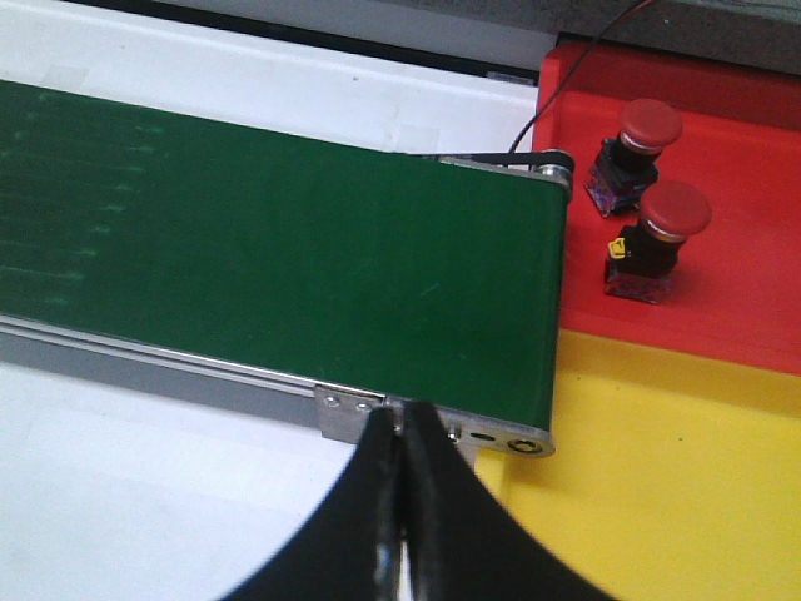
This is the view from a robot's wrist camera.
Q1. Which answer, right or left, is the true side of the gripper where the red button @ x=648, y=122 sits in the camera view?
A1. Right

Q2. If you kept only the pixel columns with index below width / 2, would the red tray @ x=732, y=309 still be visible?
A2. No

